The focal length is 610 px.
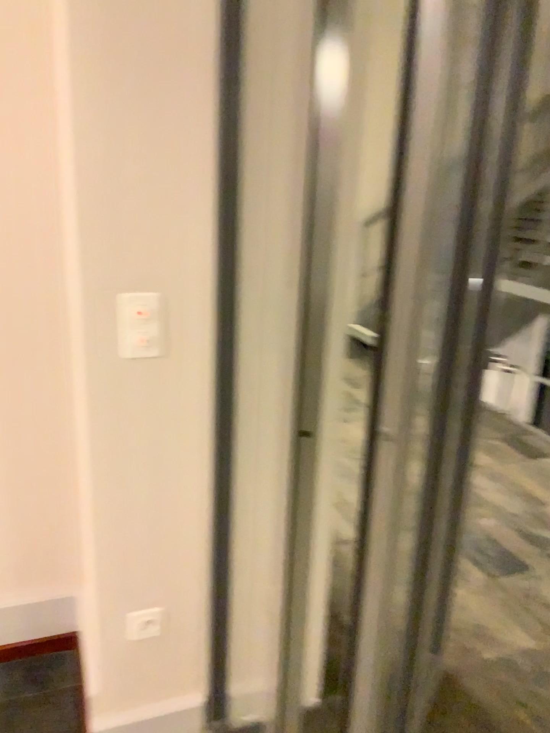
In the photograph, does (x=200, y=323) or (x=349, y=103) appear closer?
(x=349, y=103)

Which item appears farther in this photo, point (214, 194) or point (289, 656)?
point (214, 194)

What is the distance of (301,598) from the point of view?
3.51 feet

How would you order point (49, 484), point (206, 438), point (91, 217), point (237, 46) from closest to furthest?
1. point (237, 46)
2. point (91, 217)
3. point (206, 438)
4. point (49, 484)

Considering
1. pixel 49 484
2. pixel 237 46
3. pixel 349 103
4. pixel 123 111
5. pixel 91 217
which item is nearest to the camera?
pixel 349 103

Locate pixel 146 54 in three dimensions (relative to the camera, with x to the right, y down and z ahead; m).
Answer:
(-0.24, -0.58, 1.16)

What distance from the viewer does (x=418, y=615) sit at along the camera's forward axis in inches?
74.1

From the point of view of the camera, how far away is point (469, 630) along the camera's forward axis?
83.7 inches

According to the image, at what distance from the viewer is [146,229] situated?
1.27 m

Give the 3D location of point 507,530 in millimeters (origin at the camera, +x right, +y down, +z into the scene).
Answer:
(1061, 780, 2771)

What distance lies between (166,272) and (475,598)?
177cm

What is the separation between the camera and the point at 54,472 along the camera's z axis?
1.79m

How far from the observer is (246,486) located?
142 cm

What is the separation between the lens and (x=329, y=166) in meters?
0.83

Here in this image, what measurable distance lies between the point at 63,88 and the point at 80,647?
1.32 meters

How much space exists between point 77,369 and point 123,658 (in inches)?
31.6

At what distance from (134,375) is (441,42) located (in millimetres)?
887

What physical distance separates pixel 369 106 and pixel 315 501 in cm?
61

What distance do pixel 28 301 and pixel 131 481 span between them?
0.61m

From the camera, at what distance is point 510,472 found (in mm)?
3340

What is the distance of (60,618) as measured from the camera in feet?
6.34

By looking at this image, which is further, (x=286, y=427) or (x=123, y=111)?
(x=286, y=427)

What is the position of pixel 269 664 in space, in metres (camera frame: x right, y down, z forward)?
(-0.01, 0.78, 1.56)
